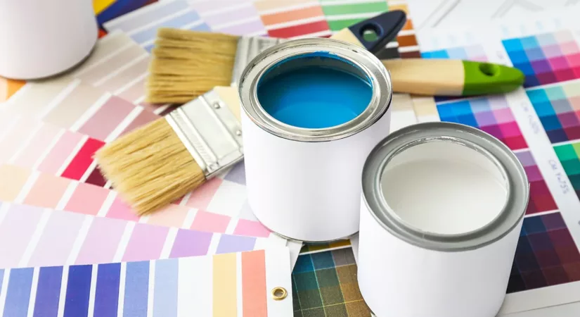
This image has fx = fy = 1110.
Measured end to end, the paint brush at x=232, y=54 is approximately 19 cm.
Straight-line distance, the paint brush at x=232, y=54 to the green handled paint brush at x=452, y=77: 16 cm.
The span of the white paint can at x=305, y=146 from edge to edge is 8 cm.
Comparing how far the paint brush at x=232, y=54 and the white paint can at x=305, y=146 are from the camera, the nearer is the white paint can.
